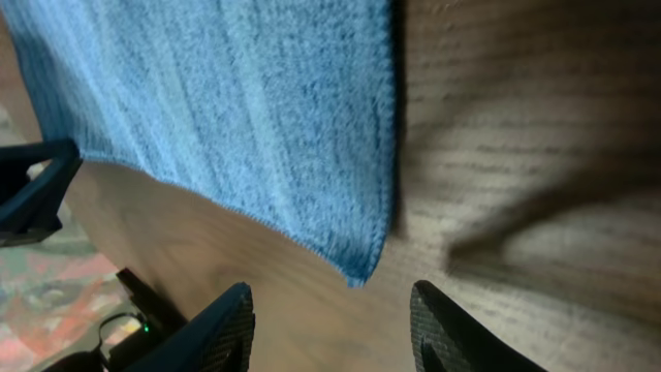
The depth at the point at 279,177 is thirteen centimetres.
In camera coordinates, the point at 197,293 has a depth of thirty-two centimetres.
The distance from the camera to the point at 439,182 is eight centimetres.
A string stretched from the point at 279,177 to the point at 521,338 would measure nine centimetres.
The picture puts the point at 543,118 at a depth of six centimetres.
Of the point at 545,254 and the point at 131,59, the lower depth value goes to the point at 545,254.
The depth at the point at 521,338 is nine centimetres.
